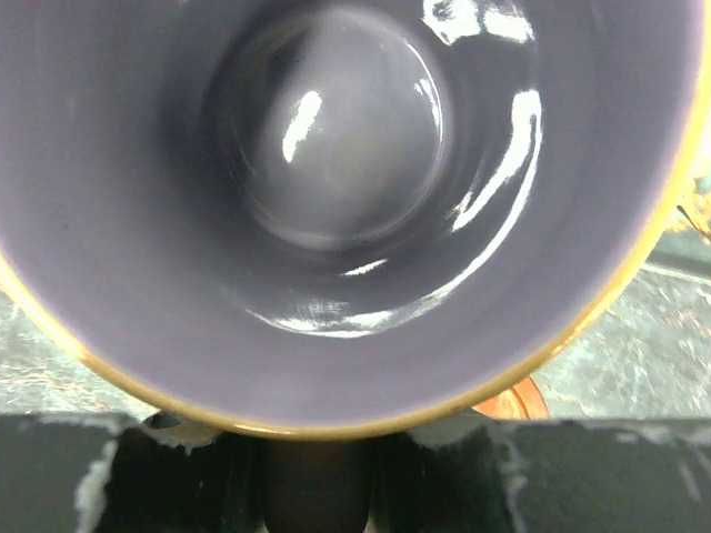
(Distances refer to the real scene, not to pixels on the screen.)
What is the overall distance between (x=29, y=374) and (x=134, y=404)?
5.7 centimetres

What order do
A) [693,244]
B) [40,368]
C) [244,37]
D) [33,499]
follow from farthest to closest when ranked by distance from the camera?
[693,244] > [40,368] > [244,37] > [33,499]

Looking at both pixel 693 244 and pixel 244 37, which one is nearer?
pixel 244 37

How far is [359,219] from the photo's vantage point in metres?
0.146

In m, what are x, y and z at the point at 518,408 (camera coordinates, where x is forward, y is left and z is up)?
(0.249, -0.082, -0.072)

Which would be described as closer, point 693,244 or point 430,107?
point 430,107

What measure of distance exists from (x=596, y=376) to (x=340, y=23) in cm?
22.0

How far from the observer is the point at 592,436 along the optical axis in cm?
3.5

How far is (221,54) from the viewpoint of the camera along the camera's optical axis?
0.430 ft

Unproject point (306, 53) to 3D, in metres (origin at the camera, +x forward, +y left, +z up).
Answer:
(0.143, 0.015, 0.064)

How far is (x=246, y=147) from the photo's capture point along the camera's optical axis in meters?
0.142

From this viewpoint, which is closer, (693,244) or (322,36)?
(322,36)

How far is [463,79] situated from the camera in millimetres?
129

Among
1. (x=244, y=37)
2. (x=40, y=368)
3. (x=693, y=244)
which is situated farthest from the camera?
(x=693, y=244)

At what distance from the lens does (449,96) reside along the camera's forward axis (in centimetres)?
13.8

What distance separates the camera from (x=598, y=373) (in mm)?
262

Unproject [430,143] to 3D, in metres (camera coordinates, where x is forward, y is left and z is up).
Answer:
(0.144, -0.022, 0.036)

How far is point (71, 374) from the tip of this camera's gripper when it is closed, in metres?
0.167

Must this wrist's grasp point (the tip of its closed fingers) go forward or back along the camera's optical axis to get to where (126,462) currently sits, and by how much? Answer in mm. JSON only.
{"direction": "back", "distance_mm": 116}

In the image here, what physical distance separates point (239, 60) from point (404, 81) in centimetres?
4.9

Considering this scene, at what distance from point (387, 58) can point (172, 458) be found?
0.136 metres

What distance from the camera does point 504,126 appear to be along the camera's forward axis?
111 millimetres

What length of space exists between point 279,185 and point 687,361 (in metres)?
0.244

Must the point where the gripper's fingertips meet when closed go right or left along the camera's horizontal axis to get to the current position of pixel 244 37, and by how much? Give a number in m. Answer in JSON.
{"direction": "left", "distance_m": 0.020}

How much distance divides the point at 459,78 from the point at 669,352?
21.5cm

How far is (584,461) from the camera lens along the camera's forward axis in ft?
0.109

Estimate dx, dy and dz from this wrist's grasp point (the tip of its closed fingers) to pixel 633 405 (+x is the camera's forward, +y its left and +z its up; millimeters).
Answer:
(116, -160, -55)
